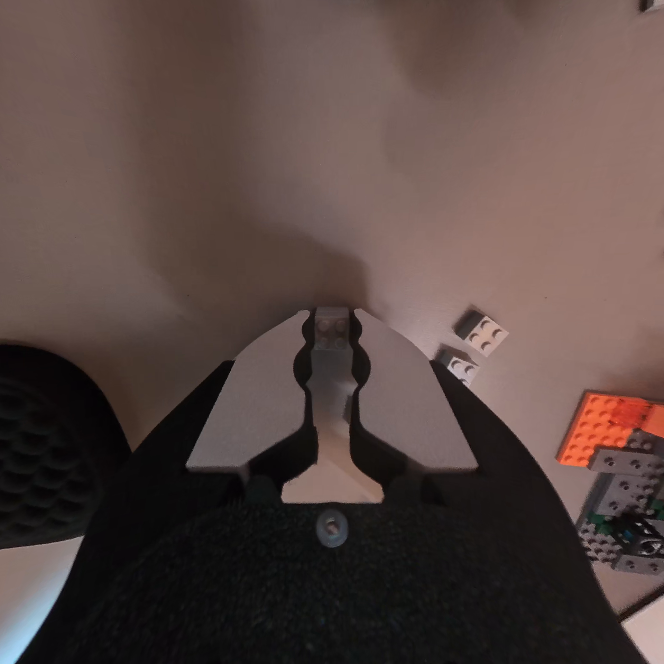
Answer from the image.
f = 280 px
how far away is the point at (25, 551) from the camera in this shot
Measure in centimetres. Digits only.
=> 19.9
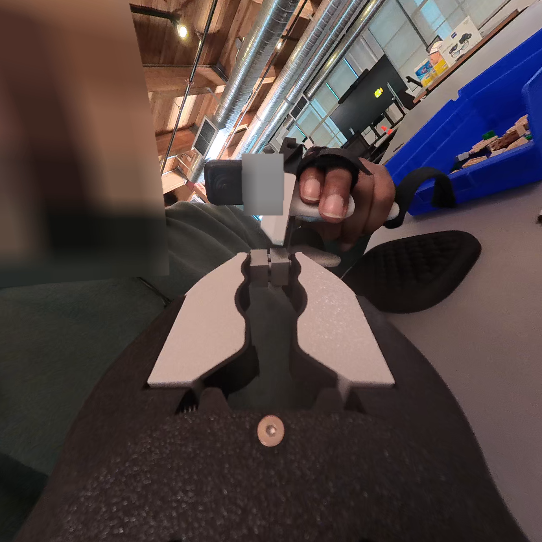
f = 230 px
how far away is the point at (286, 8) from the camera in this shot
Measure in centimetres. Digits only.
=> 276.6
